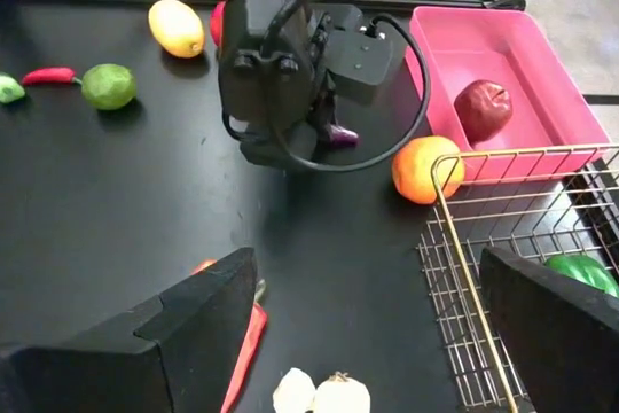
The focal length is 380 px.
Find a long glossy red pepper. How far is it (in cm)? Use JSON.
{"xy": [48, 75], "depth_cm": 41.3}
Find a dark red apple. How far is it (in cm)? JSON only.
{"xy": [484, 107], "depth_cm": 41.7}
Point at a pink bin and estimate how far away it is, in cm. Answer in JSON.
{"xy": [486, 45], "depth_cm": 57.4}
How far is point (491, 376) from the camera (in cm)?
34.1
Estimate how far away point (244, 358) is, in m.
0.291
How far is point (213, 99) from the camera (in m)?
0.450
